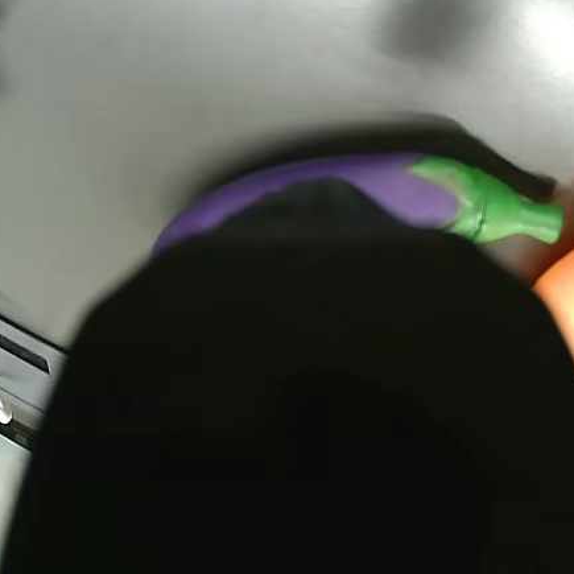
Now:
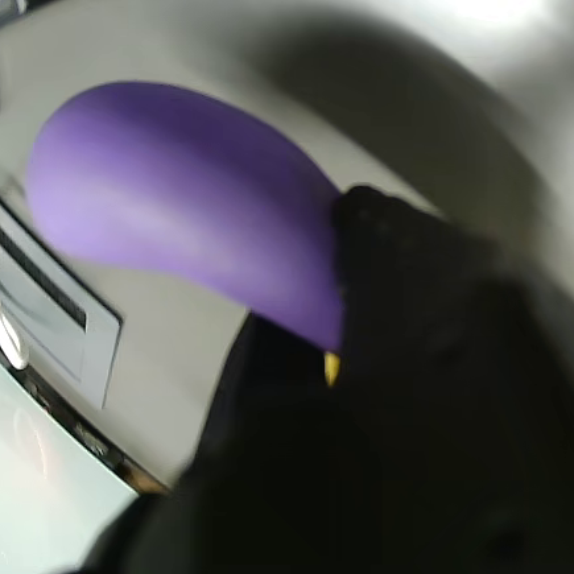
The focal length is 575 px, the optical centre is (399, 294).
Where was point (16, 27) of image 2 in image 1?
out of view
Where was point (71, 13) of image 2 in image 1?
out of view
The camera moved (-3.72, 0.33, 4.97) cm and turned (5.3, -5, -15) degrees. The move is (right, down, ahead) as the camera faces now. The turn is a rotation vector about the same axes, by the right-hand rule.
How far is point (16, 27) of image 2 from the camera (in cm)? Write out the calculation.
In image 1: out of view, so can't triangulate
Depth ≈ 16.6 cm
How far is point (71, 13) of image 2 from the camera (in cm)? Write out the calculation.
In image 1: out of view, so can't triangulate
Depth ≈ 15.4 cm
